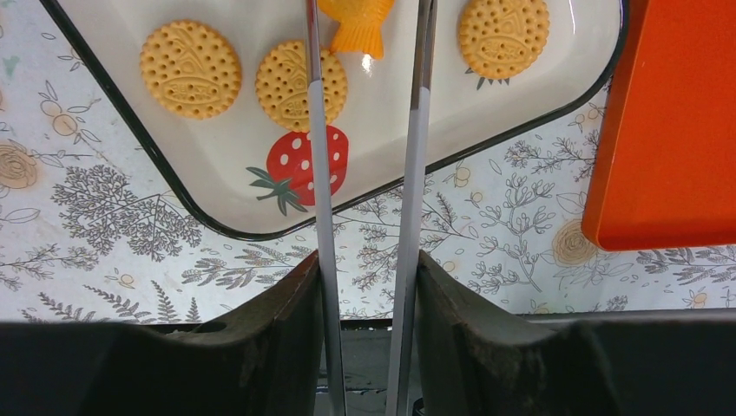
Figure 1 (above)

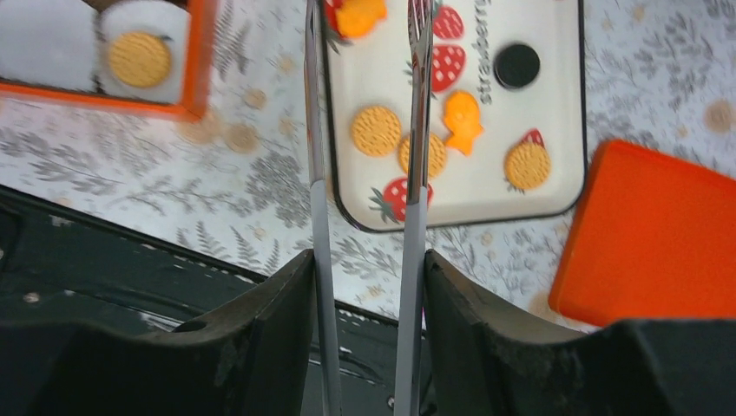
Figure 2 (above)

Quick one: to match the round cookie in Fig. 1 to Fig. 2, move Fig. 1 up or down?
down
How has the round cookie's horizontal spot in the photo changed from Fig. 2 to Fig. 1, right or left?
left
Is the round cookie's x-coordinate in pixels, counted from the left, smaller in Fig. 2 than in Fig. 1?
no
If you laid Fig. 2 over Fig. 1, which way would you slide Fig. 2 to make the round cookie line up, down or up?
up
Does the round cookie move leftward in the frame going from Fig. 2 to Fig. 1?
yes
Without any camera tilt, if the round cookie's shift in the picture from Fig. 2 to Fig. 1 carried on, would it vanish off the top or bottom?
top
